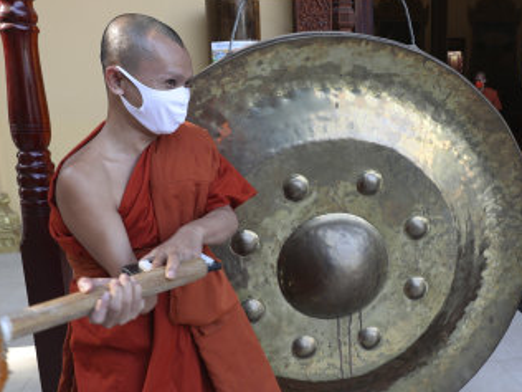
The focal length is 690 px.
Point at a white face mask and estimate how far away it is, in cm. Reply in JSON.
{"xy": [157, 106], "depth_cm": 139.4}
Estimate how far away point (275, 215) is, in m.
1.88
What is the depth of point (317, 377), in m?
2.01
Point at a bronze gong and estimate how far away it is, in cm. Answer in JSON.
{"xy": [367, 229], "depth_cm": 195.3}
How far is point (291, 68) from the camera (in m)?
1.84
